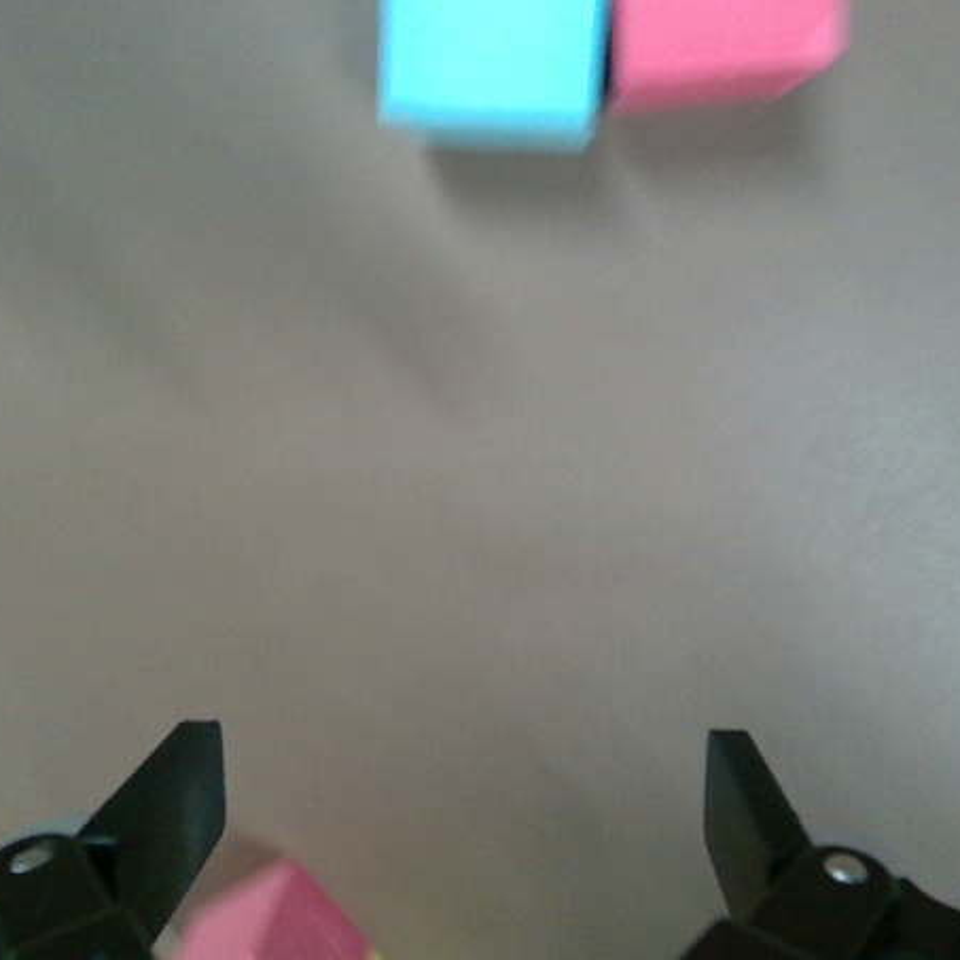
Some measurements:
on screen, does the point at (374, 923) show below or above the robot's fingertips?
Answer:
below
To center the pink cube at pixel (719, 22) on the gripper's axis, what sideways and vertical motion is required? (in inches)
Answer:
2.6 in to the right and 6.9 in up
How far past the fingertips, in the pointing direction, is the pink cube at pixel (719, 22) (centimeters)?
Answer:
7.2 cm
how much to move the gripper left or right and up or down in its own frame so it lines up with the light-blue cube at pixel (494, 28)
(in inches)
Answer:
0.2 in to the right and 6.9 in up
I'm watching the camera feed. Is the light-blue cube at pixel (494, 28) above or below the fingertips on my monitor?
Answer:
above
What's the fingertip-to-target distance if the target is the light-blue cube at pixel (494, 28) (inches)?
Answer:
7.6 in
